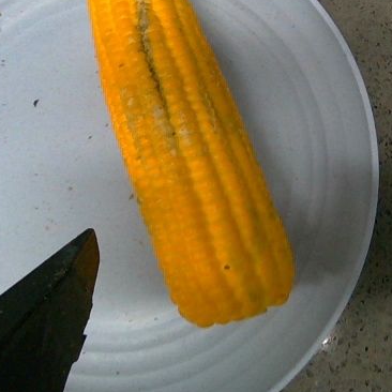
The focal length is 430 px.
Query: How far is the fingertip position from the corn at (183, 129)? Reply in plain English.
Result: Distance is 2.3 inches.
